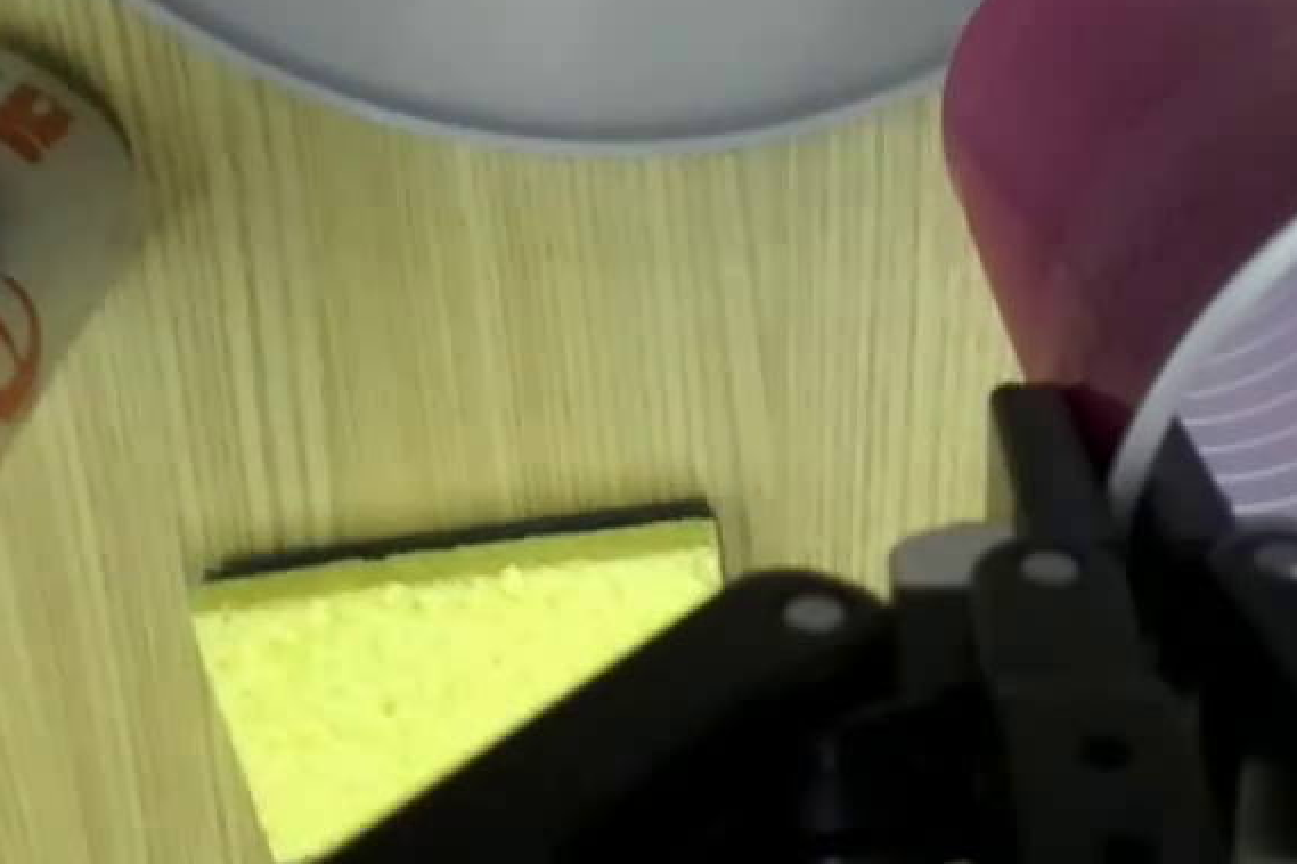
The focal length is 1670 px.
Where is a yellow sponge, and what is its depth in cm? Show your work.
Pixel: (390, 657)
Opposite edges: (231, 730), (717, 547)
Size in the image = √((717 − 231)² + (730 − 547)²) = 519 px
True size ≈ 11.3 cm
Depth = focal length × true size ÷ size in the image = 1670 × 11.3 ÷ 519 = 36.4 cm
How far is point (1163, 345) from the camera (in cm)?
15.1
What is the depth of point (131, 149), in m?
0.317
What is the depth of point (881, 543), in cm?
36.8
